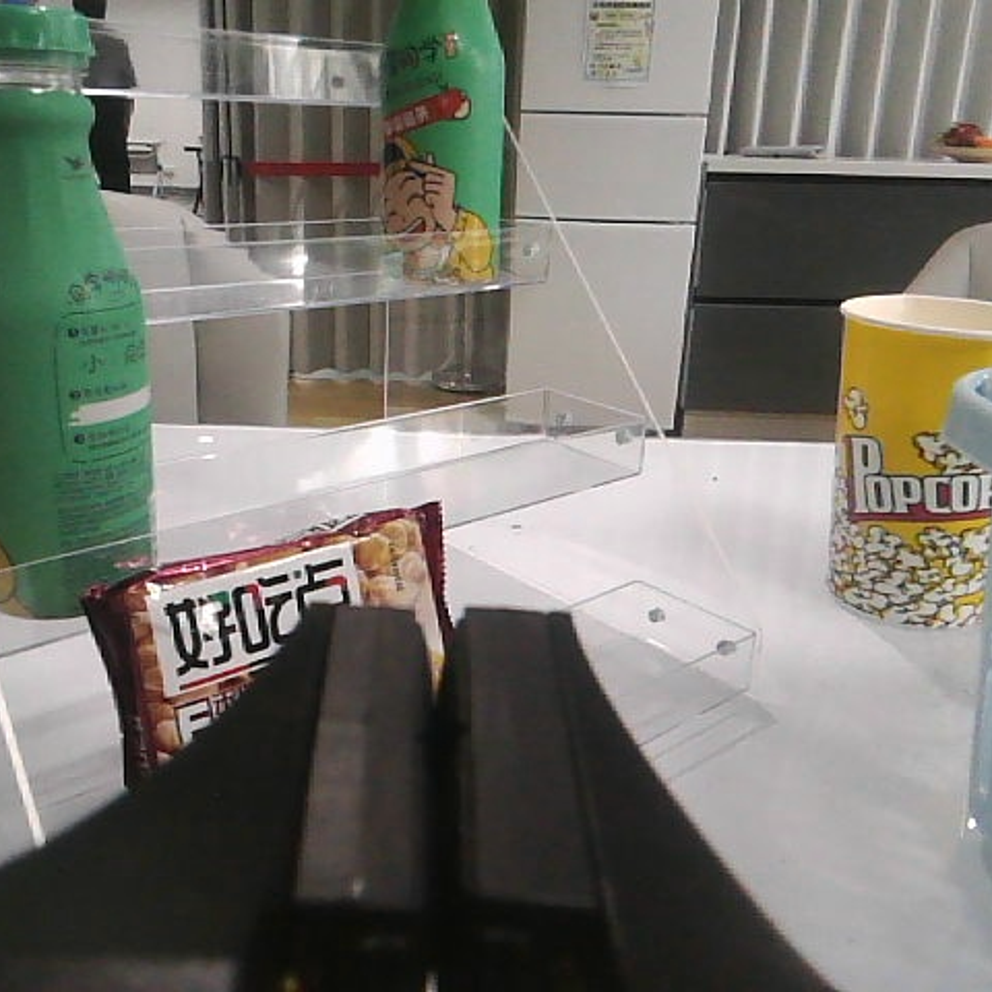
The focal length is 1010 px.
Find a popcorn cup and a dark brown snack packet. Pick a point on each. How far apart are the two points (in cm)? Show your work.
Popcorn cup: pixel (908, 538), depth ≈ 57.4 cm
Dark brown snack packet: pixel (187, 629), depth ≈ 33.7 cm
Difference in the image plane ≈ 34.8 cm
Depth difference = 57.4 - 33.7 = 23.7 cm
Distance = √(difference in the image plane² + depth difference²) = √(34.8² + 23.7²) = 42.1 cm
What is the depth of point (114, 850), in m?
0.07
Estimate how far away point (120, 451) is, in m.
0.36
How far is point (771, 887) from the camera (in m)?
0.39
